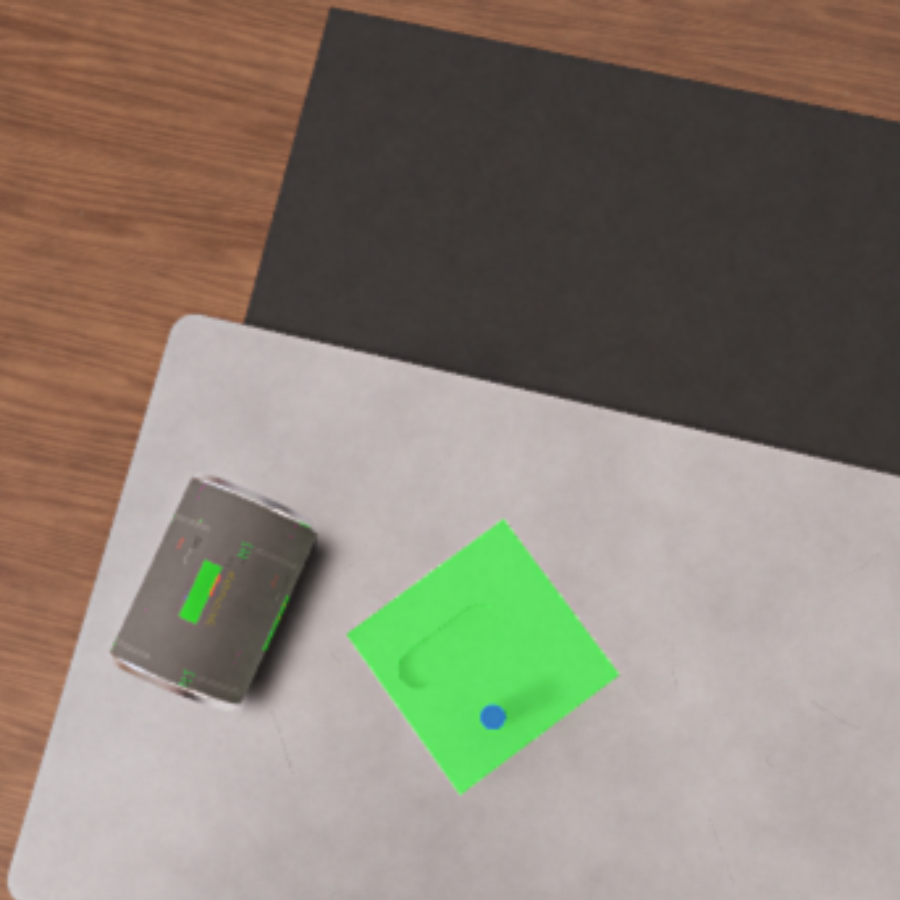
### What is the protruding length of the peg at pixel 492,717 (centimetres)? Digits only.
1.4

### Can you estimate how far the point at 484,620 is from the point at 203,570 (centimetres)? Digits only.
15.3

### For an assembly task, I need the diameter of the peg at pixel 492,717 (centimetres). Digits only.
1.3

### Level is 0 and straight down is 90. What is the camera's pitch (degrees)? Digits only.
78

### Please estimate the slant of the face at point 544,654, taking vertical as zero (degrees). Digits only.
90

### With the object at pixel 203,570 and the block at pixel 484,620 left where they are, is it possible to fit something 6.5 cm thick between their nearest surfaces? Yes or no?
no

